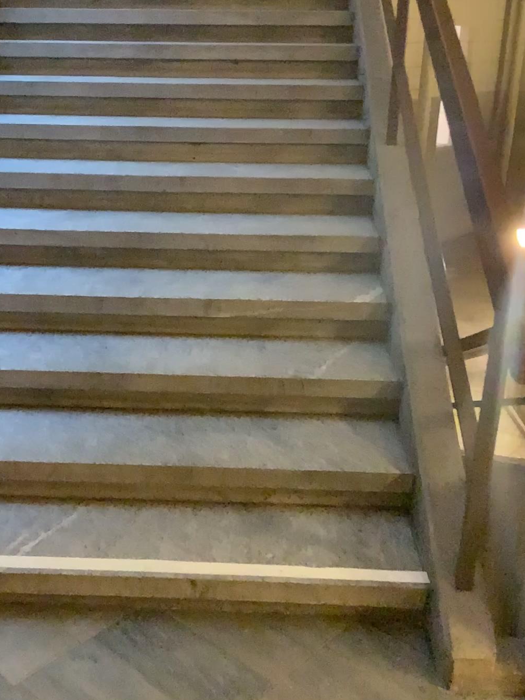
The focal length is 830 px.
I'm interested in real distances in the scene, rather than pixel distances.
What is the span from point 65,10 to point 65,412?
2714 mm

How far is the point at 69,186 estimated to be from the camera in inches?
133

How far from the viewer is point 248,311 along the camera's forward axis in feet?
9.61

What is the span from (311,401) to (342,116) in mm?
1739

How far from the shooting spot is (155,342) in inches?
111

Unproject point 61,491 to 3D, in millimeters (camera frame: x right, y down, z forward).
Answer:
(-598, 421, 2437)

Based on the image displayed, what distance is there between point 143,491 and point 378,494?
691mm

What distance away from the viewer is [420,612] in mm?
2215

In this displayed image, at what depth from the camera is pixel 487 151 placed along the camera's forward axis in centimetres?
207

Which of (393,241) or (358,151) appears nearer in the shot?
(393,241)

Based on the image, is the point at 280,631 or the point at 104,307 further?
the point at 104,307

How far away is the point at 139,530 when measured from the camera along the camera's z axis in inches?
91.8

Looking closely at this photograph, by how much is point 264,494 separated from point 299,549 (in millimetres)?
239

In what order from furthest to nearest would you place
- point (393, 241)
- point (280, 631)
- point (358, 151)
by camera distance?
point (358, 151), point (393, 241), point (280, 631)

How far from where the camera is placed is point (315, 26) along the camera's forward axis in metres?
4.32

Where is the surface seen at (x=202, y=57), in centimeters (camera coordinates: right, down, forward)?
(-31, -148, 420)

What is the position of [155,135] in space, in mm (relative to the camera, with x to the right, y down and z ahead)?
(-482, -964, 3726)

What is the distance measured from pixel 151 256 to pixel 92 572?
4.51 feet

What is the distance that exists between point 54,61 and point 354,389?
99.0 inches

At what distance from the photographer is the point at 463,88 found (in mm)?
2240

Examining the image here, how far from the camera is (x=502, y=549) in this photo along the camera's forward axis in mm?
2120

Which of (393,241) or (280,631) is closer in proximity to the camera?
(280,631)

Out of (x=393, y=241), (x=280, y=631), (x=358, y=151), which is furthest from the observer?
(x=358, y=151)
